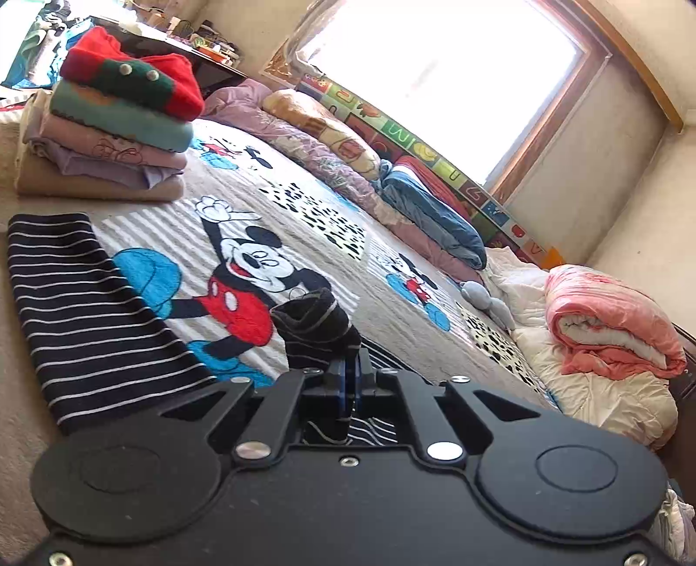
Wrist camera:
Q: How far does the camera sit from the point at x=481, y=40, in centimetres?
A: 140.7 centimetres.
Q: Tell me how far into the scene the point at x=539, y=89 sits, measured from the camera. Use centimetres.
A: 147.6 centimetres.
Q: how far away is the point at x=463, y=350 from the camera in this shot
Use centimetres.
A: 62.3 centimetres.
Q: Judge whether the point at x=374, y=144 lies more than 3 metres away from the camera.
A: No.
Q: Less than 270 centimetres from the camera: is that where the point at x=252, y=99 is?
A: Yes.
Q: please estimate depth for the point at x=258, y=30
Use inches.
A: 56.7 inches.
